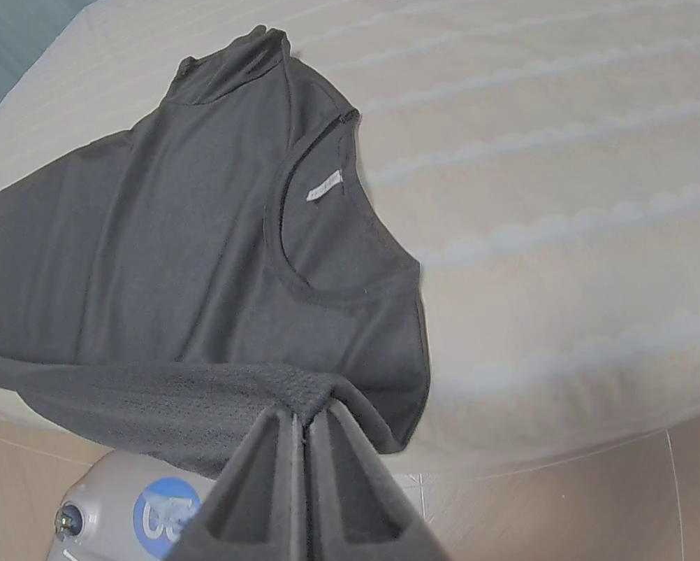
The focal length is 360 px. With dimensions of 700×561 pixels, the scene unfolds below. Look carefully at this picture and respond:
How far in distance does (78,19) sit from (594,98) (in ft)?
5.29

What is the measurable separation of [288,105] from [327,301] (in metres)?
0.20

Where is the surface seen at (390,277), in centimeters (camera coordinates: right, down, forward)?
(2.4, -0.2, 22.1)

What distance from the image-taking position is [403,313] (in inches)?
8.33

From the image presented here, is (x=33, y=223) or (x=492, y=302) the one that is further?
(x=33, y=223)

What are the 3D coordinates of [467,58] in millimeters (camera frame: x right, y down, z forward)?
(114, -196, 289)

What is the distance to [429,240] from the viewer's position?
0.23 m

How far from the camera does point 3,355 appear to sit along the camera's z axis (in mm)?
268

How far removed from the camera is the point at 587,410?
189 millimetres

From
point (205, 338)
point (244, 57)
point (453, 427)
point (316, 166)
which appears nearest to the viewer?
point (453, 427)

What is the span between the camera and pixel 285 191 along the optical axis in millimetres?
271

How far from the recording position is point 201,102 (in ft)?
1.14

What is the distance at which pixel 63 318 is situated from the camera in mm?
273

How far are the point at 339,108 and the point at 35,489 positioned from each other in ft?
3.48

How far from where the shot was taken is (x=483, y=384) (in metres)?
0.19

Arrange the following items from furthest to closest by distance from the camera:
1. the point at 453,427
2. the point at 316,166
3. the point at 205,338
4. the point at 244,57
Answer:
the point at 244,57, the point at 316,166, the point at 205,338, the point at 453,427

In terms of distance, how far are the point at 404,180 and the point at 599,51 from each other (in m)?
0.23

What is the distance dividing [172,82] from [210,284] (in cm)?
30.0

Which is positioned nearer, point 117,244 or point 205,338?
point 205,338

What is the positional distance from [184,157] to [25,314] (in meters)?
0.24

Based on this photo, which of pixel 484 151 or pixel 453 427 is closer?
pixel 453 427

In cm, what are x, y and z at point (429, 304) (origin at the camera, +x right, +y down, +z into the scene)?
(4.6, 1.4, 21.3)

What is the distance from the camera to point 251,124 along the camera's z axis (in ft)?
1.02
